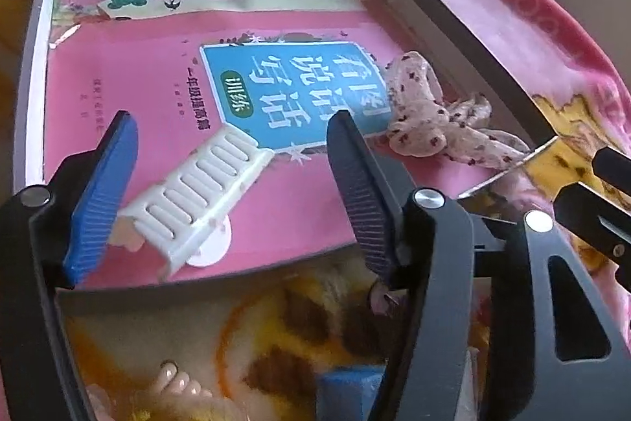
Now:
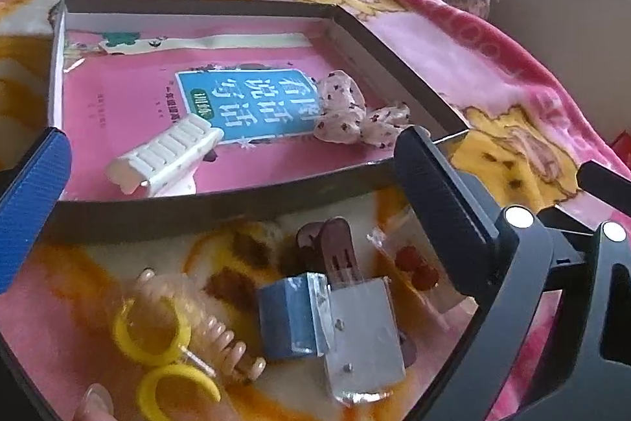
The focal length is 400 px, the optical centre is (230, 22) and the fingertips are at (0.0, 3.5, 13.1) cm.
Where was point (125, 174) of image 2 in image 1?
[130, 235]
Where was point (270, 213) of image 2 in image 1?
[331, 260]
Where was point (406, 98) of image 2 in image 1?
[484, 90]
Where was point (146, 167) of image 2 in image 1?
[162, 231]
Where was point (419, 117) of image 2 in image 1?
[502, 117]
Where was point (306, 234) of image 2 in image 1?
[381, 293]
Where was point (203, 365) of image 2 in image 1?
out of view
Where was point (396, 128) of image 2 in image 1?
[485, 135]
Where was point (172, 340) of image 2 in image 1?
out of view
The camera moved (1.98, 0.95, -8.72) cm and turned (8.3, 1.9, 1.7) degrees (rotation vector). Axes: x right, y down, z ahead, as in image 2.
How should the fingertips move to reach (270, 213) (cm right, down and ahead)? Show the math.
Match in image 1: (331, 260)
Lens distortion: too large to triangulate
Estimated depth ≈ 21.7 cm
Right of the camera ≈ 2.4 cm
Down from the camera ≈ 11.3 cm
From the fingertips = (right, down, depth) − fingertips = (2.4, 11.3, 21.7) − (0.0, 3.5, 13.1) = (2.4, 7.8, 8.6) cm
Between the fingers? no
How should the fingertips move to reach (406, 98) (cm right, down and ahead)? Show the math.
Match in image 1: (484, 90)
Lens distortion: too large to triangulate
Estimated depth ≈ 34.0 cm
Right of the camera ≈ 16.3 cm
Down from the camera ≈ 7.0 cm
From the fingertips = (right, down, depth) − fingertips = (16.3, 7.0, 34.0) − (0.0, 3.5, 13.1) = (16.3, 3.5, 20.9) cm
Between the fingers? no
